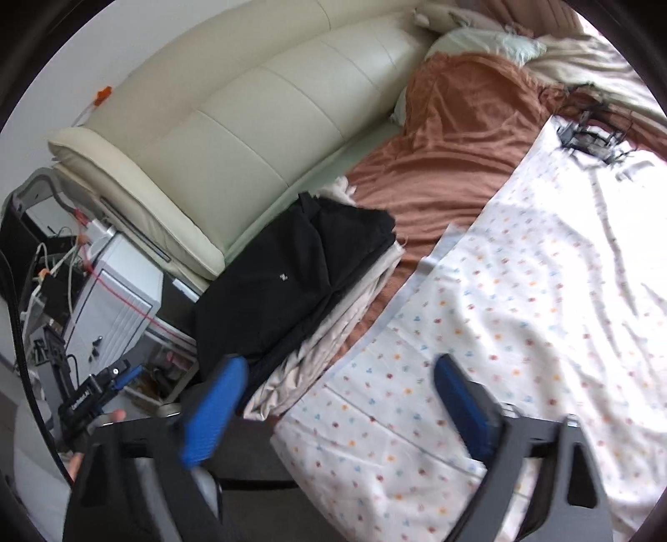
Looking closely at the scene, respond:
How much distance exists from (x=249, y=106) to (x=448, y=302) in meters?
0.655

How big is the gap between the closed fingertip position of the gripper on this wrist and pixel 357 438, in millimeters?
149

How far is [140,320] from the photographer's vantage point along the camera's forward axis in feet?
1.383

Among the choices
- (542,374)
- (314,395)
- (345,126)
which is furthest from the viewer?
(345,126)

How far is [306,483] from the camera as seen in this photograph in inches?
8.45

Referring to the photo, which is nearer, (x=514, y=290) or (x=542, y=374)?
(x=542, y=374)

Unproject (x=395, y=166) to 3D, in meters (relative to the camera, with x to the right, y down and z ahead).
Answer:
(0.125, -0.259, 0.495)

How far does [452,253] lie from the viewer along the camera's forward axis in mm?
302

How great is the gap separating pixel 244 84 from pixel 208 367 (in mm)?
694

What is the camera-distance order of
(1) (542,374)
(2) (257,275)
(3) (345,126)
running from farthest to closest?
1. (3) (345,126)
2. (2) (257,275)
3. (1) (542,374)

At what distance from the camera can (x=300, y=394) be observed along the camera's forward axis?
0.285 metres

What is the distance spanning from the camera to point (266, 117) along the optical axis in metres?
0.550

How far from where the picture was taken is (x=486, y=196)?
331 millimetres

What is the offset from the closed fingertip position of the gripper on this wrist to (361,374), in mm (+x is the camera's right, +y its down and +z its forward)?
(26, 58, 142)

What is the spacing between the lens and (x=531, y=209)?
272 millimetres

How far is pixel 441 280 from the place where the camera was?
11.27 inches

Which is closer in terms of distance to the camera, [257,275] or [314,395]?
[314,395]

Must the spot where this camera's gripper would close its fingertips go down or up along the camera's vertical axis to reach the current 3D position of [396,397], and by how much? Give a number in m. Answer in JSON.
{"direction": "down", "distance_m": 0.072}

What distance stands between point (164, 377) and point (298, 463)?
2.567 feet

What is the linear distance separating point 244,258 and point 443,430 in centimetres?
36.9

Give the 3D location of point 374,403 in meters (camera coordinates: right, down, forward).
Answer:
(0.039, 0.118, 0.243)

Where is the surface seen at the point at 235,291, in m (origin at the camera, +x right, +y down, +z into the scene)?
(-0.145, 0.005, 0.352)

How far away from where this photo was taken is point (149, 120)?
0.419 metres

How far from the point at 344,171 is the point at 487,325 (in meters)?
0.554

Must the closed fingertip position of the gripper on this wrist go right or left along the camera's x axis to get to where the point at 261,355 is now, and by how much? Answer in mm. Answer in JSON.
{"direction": "left", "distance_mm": 87}

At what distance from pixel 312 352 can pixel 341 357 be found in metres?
0.034

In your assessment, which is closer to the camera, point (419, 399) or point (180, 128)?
point (419, 399)
